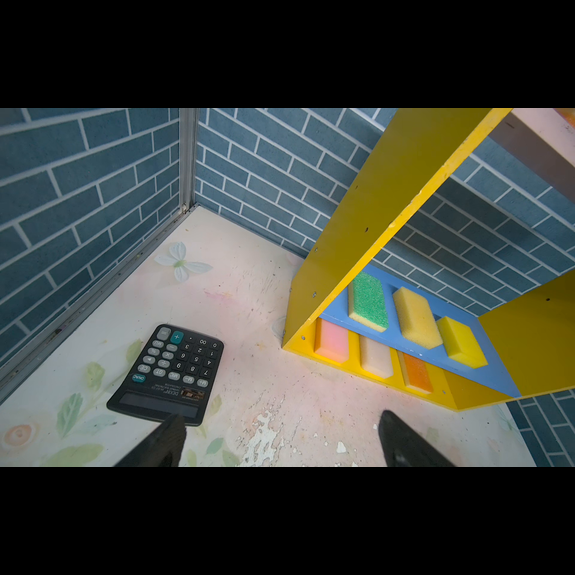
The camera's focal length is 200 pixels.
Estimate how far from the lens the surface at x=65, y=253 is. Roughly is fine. 32 cm
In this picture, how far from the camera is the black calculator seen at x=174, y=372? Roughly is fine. 31 cm
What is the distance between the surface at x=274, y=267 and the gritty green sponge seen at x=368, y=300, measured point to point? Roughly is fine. 29 cm
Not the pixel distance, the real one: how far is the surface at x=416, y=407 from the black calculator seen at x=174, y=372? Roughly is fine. 55 cm
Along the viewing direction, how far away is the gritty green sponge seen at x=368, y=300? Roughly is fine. 37 cm
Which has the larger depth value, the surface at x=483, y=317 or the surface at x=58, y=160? the surface at x=483, y=317
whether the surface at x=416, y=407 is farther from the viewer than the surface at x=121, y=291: yep
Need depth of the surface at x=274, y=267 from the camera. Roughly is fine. 57 cm
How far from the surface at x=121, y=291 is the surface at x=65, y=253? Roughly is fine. 9 cm
